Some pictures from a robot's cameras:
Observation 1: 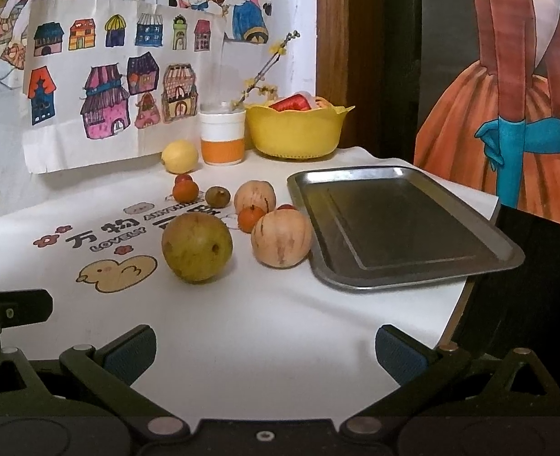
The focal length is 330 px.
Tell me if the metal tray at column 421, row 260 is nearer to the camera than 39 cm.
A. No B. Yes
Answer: B.
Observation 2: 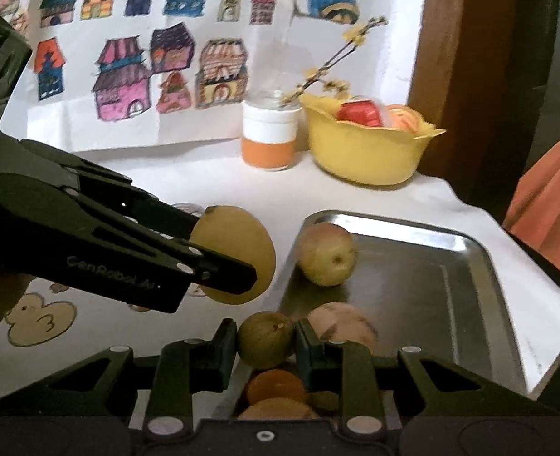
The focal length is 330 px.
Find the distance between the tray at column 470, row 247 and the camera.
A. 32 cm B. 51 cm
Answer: A.
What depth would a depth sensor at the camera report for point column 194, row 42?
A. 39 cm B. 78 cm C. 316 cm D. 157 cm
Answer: A.
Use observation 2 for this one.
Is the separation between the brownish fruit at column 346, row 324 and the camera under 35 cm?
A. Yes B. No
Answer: A.
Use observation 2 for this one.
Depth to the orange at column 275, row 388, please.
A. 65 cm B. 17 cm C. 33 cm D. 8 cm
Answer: B.
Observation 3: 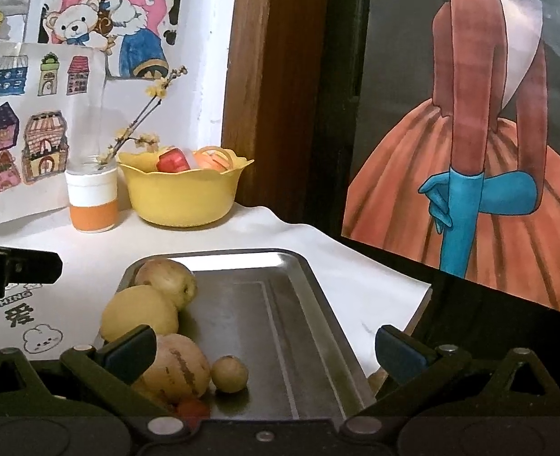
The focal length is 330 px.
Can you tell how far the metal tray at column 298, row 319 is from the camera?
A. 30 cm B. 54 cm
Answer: A.
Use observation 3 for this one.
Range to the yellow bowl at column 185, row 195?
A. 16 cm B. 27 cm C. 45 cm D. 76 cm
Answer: C.
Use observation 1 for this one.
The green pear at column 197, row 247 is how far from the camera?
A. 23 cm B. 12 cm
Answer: A.
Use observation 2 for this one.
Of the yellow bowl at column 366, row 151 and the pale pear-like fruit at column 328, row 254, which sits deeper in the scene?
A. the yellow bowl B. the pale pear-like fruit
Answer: A.
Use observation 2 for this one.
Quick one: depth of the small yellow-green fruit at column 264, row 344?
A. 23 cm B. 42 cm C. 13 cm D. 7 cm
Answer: C.
